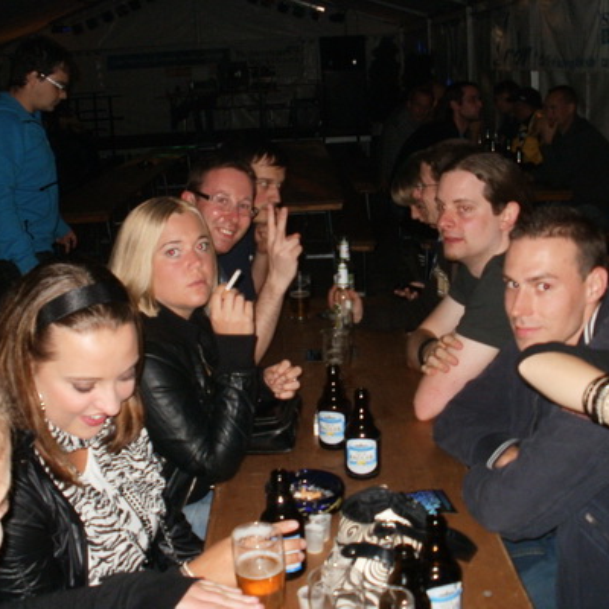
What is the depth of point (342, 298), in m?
2.543
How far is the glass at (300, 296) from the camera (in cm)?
275.7
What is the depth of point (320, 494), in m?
1.547
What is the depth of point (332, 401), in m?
1.778
